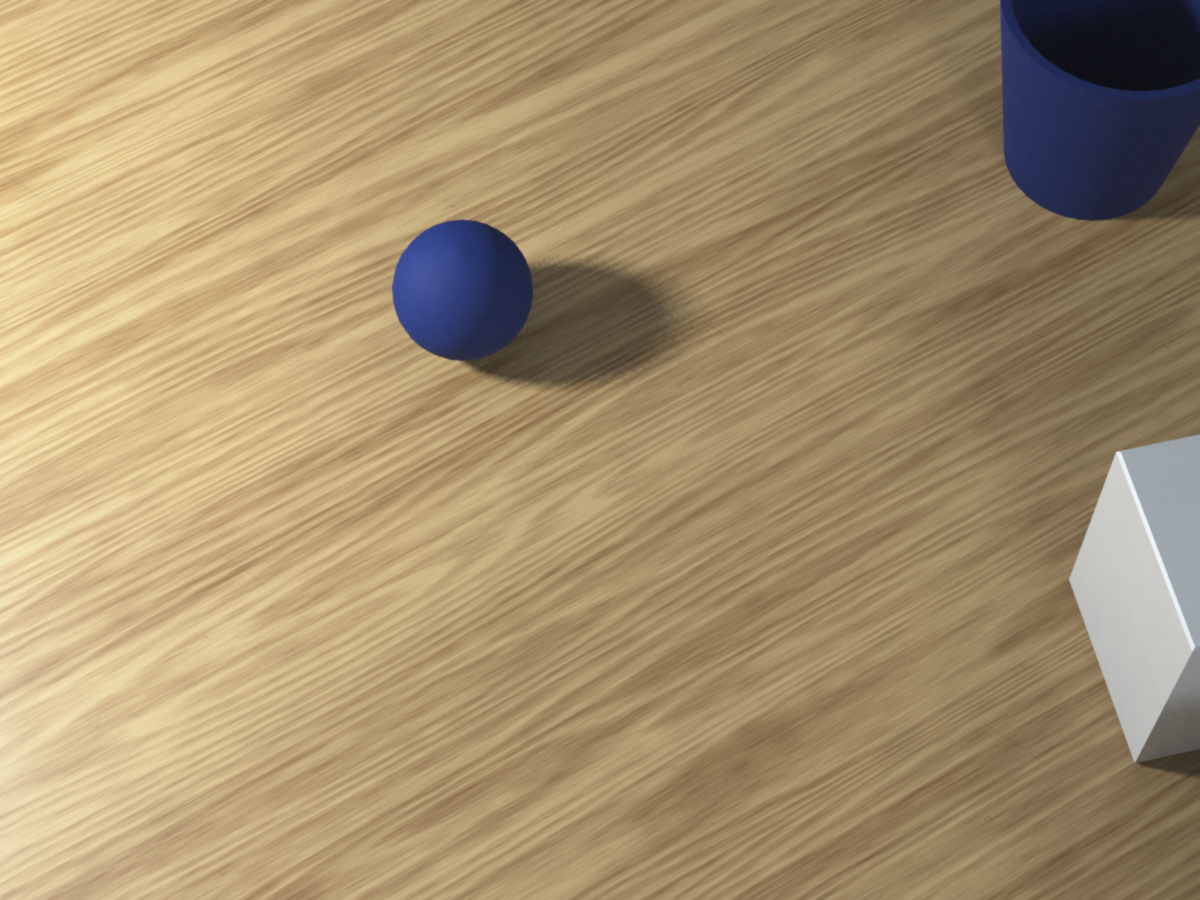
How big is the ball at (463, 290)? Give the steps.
Physical size ≈ 4.2 cm
Endpoints: (400, 259), (525, 321)
Size in pixels = √((525 - 400)² + (321 - 259)²) = 140 px
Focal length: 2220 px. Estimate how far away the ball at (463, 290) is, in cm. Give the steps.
Depth = focal length · physical size / size in pixels = 2220 · 4.2 / 140 = 66.6 cm
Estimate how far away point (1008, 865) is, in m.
0.605
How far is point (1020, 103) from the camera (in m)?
0.669
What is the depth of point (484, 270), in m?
0.654
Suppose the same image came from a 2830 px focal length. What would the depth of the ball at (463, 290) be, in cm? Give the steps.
Depth = focal length · physical size / size in pixels = 2830 · 4.2 / 140 = 84.9 cm
